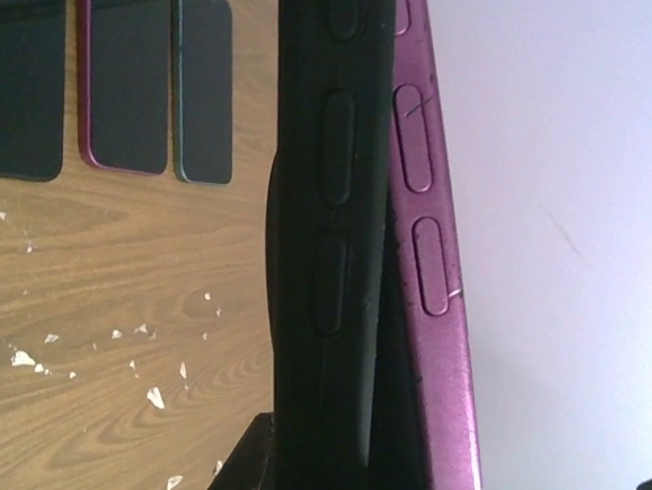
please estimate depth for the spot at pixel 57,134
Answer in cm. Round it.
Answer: 26 centimetres
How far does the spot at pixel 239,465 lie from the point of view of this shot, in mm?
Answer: 67 millimetres
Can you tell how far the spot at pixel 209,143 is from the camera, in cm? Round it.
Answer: 39 centimetres
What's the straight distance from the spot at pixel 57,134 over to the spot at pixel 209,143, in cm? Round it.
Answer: 15 centimetres
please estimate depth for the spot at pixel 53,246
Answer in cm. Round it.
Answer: 26 centimetres
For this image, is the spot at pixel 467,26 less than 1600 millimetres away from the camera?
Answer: yes
